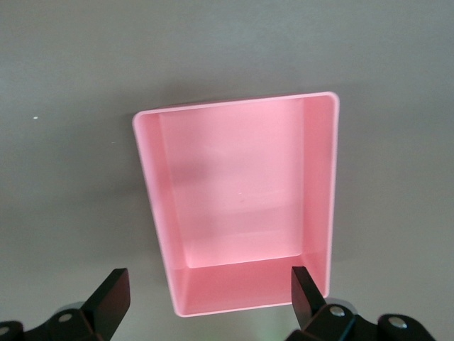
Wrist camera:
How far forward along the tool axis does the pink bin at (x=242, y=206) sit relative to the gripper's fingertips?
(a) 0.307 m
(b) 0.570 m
a
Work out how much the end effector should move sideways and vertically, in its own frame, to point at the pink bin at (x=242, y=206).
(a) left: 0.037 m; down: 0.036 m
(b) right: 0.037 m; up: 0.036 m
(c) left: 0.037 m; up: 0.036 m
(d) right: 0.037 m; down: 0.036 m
d
